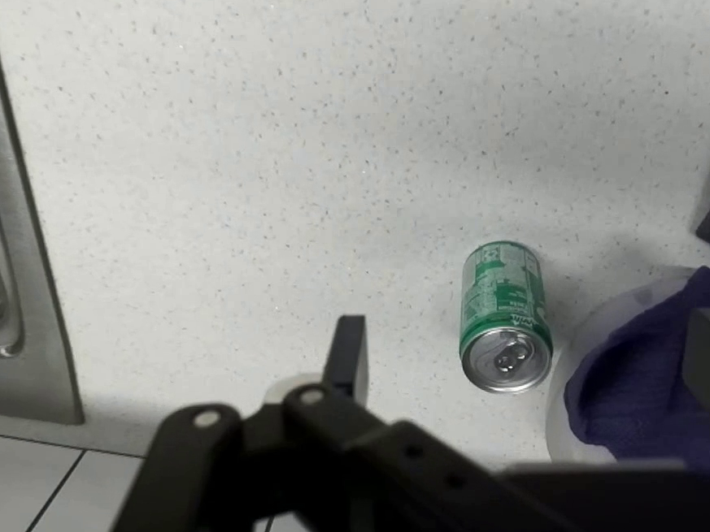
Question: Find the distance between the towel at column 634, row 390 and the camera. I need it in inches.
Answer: 14.8 in.

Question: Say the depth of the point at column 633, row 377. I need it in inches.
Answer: 14.8 in.

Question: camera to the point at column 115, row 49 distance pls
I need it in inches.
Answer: 15.8 in.

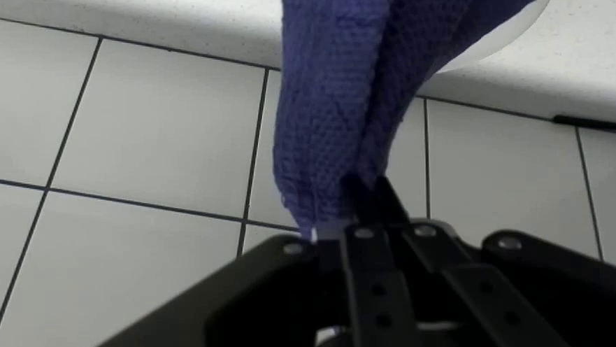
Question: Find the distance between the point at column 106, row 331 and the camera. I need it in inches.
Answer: 19.9 in.

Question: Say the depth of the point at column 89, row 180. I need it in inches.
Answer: 21.5 in.

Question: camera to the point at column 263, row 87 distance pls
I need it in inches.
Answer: 24.6 in.

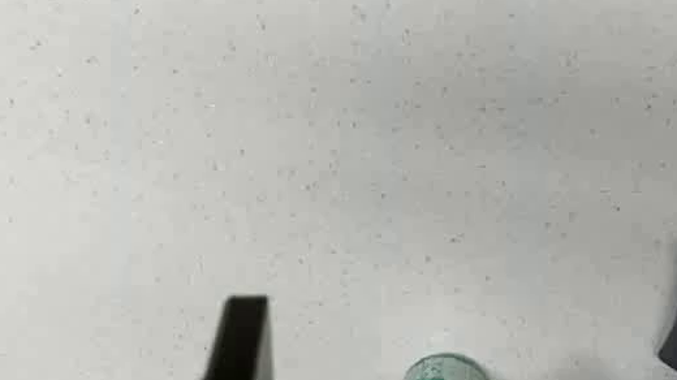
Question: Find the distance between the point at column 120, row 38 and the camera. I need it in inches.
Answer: 21.9 in.

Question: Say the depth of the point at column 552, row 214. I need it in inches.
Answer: 22.0 in.

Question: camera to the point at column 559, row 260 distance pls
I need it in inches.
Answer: 22.4 in.

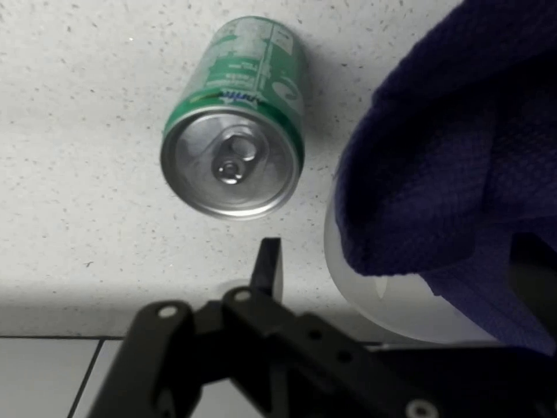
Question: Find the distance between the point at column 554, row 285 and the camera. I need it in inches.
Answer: 4.9 in.

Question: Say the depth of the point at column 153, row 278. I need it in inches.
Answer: 14.7 in.

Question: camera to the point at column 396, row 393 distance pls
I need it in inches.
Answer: 2.9 in.

